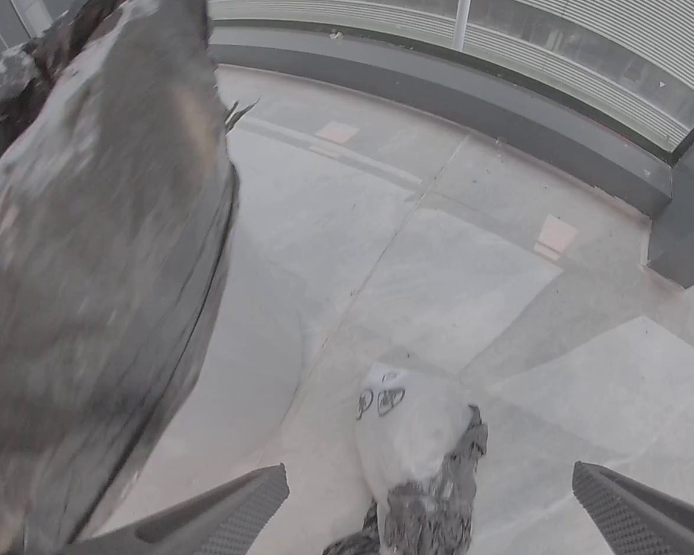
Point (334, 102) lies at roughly 38.9 cm from the camera.
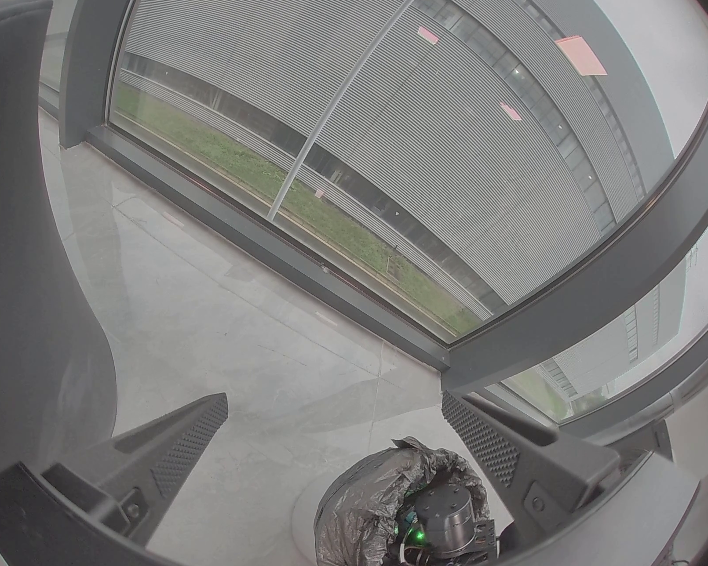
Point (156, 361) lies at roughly 28.1 cm from the camera.
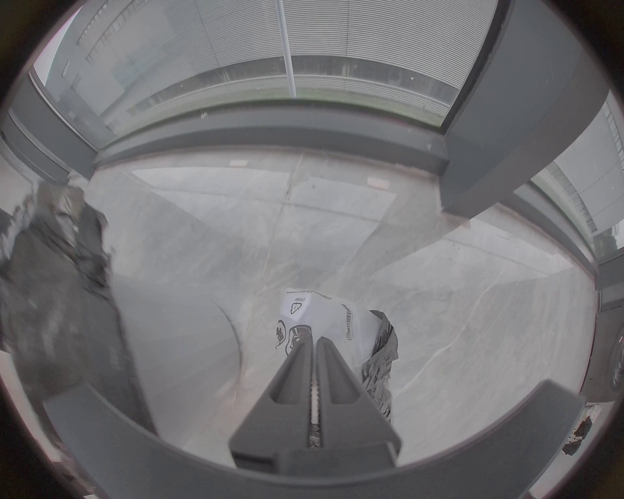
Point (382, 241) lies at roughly 24.6 cm from the camera.
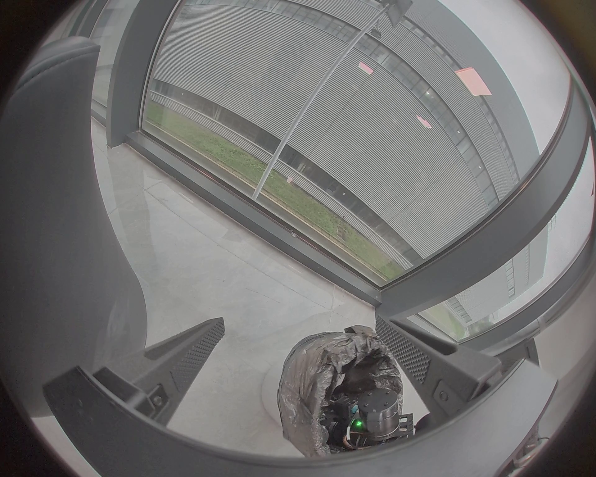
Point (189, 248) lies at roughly 40.0 cm from the camera.
